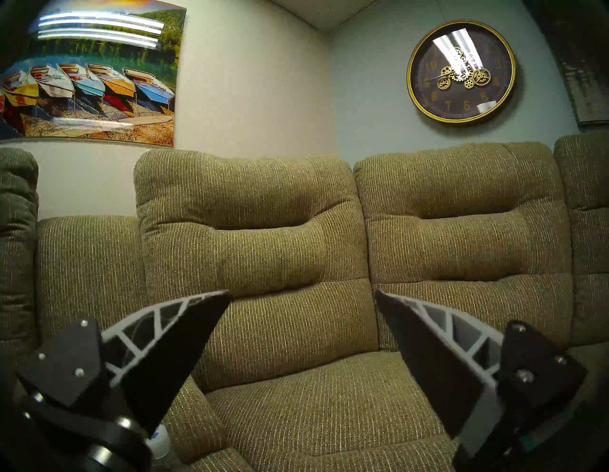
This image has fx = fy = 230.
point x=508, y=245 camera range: 56.9 cm
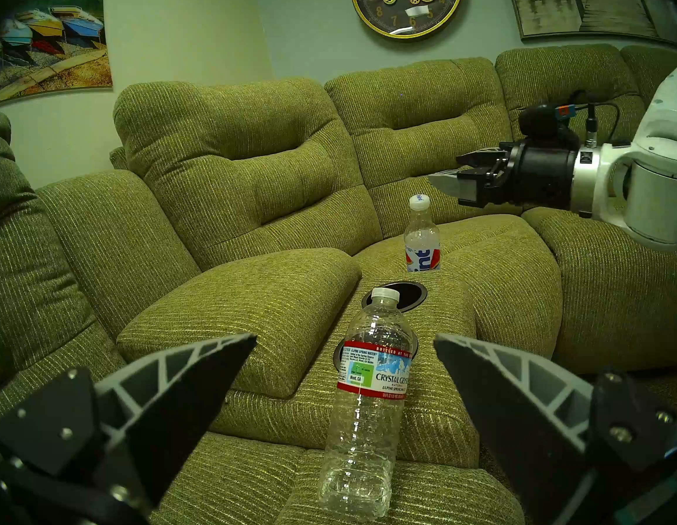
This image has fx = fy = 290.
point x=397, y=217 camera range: 104.9 cm
